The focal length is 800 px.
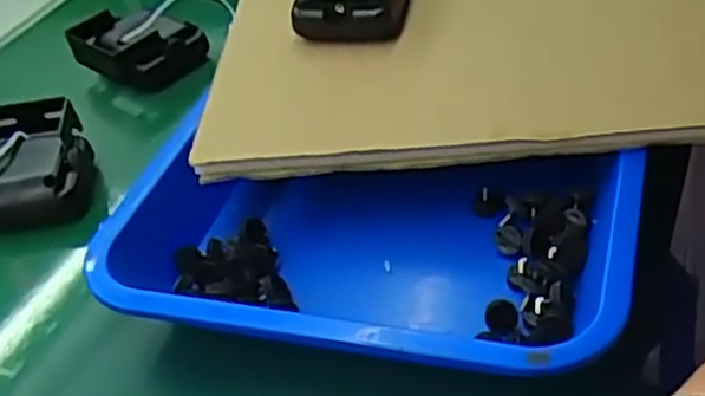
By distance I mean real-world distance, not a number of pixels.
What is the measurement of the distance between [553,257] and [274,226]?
0.156 metres

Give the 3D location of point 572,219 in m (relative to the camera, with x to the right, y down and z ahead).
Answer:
(0.119, 0.011, 0.423)

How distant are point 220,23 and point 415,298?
0.334 metres

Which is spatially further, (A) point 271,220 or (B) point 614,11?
(B) point 614,11

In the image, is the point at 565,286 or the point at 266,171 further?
the point at 266,171

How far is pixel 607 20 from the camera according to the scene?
860 millimetres

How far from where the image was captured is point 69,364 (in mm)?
426

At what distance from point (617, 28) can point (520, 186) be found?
20.27 inches

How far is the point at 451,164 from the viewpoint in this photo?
426mm

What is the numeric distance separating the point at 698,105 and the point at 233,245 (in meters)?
0.775

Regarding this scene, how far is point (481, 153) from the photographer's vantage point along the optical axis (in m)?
0.418

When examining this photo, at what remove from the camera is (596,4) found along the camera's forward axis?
831mm

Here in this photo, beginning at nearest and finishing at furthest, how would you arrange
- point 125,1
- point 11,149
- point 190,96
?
point 11,149 < point 190,96 < point 125,1

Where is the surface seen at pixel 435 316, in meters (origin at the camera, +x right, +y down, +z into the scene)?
(0.042, 0.060, 0.401)

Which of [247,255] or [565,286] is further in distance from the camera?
[247,255]

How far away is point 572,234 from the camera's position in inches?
15.98

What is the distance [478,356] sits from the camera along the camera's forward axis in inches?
12.79

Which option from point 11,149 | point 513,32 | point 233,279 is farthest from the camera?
point 513,32

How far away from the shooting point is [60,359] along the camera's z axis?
1.405 ft

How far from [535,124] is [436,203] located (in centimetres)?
57.9

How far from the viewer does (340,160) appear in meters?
0.426

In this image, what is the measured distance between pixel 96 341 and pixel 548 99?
2.206ft

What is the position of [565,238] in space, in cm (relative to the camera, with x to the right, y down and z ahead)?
(11.0, 2.1, 40.3)
